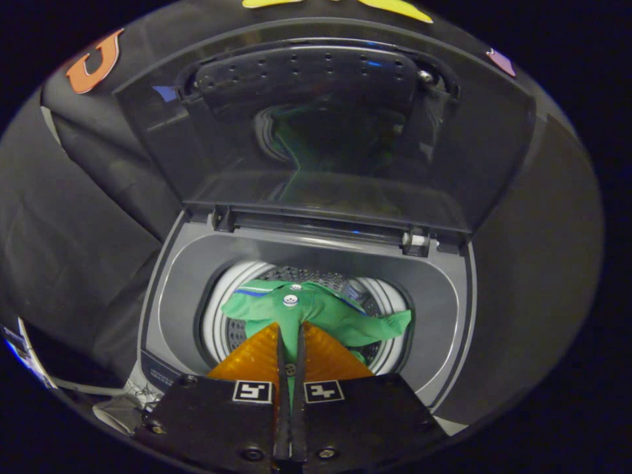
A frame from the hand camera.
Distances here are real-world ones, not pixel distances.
(1) Please compute the straight-line distance between pixel [263, 170] and pixel [308, 202].
Solution: About 6.1 cm
(2) What's the distance from my viewpoint to the glossy dark lid at [327, 131]?
Solution: About 14.3 cm
(3) At what distance from the camera does pixel [334, 186] appear?
Solution: About 19.7 cm
(4) What's the range from the camera to pixel [308, 202]?
Solution: About 21.9 cm
(5) If I'm looking through this camera, how far away is pixel [130, 196]?
Solution: About 60.4 cm
